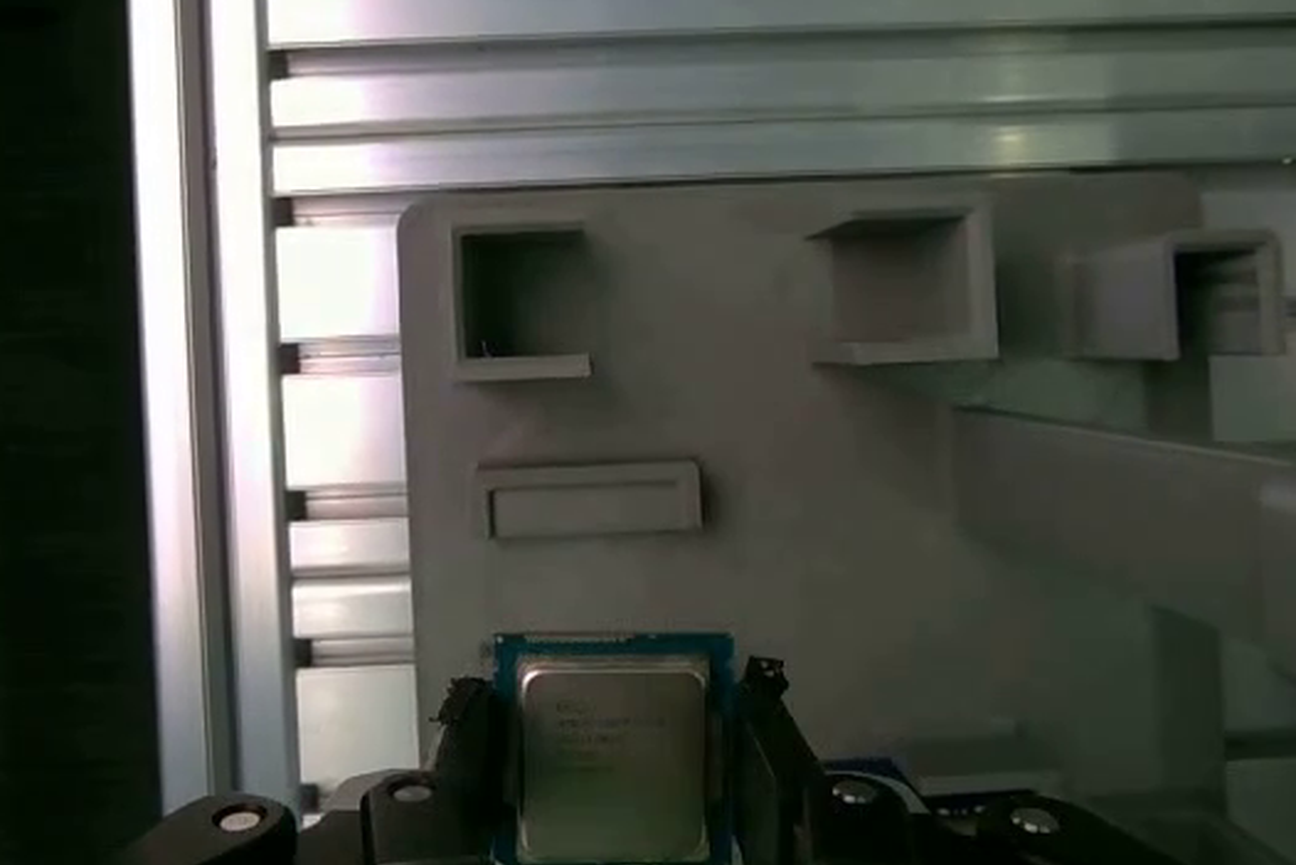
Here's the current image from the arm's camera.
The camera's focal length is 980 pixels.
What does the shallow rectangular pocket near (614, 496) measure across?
The width of the shallow rectangular pocket near (614, 496) is 0.7 inches.

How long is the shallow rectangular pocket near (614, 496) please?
Measured along its longest side, the shallow rectangular pocket near (614, 496) is about 2.2 inches.

